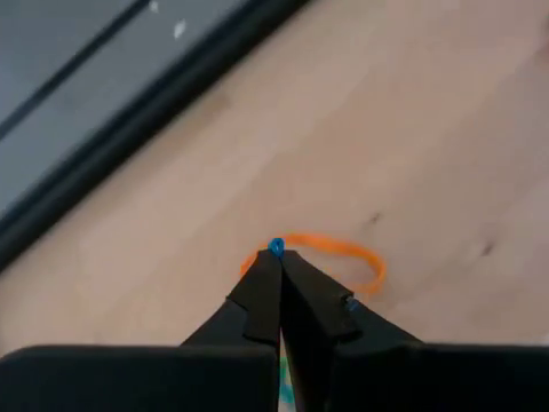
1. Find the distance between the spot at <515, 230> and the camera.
0.178 metres
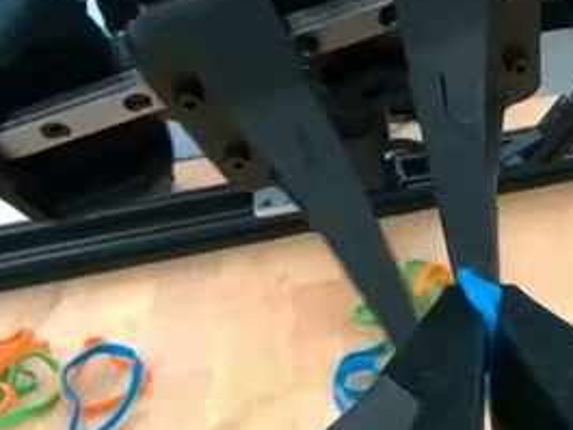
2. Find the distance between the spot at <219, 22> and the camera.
0.135 metres
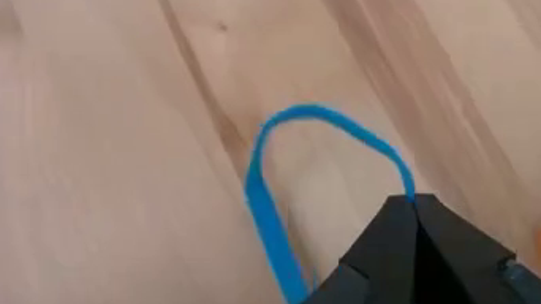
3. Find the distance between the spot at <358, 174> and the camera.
0.143 metres
